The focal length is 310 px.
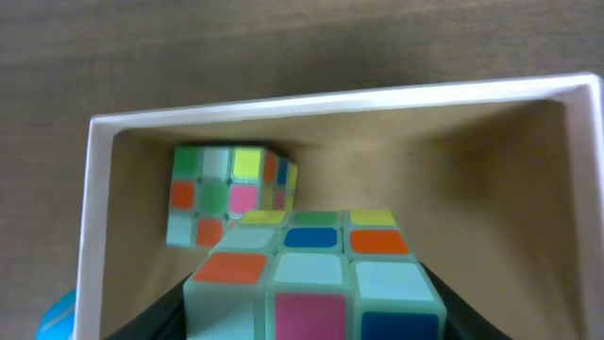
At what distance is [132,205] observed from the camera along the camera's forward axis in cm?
15.2

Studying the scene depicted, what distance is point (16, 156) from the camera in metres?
0.29

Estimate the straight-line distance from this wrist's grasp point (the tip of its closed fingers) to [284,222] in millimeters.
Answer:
19

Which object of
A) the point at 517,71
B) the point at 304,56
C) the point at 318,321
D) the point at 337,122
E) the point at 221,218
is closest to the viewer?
the point at 318,321

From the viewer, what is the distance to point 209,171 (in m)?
0.17

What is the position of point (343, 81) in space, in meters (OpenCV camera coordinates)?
(0.031, -0.061, 0.214)

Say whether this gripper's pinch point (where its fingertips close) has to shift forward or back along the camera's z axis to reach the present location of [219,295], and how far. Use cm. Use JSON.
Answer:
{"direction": "back", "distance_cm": 2.9}

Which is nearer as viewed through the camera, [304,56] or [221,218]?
[221,218]

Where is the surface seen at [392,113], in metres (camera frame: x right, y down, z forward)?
(0.035, -0.021, 0.115)

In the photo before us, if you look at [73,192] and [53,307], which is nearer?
[53,307]

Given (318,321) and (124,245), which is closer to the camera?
(318,321)

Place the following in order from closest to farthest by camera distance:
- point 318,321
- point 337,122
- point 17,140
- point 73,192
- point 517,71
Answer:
point 318,321 < point 337,122 < point 517,71 < point 73,192 < point 17,140

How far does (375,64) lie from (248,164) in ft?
0.38

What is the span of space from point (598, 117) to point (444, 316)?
0.260 ft

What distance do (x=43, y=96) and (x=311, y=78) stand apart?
0.876 ft

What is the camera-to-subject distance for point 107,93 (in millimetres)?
272

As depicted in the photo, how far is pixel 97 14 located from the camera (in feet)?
0.94

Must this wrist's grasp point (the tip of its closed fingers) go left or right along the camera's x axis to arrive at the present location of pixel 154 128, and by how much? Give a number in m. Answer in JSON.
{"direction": "left", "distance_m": 0.068}

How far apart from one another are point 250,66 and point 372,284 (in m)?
0.21

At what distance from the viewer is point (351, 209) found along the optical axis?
0.20 meters

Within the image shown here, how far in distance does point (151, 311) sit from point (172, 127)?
9.3 cm

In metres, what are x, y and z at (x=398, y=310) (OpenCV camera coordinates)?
(0.020, 0.028, 0.061)

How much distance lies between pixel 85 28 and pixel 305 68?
22.7 centimetres

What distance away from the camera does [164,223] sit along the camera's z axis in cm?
17.3

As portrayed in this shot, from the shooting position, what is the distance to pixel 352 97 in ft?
0.35

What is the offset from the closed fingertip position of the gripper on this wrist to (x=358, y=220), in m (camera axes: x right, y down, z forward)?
(0.020, -0.018, 0.006)

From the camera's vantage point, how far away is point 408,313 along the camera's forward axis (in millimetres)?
61
